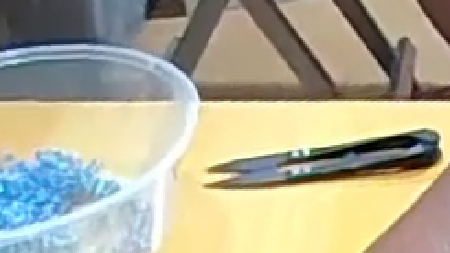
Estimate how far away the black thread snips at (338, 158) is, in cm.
52.8
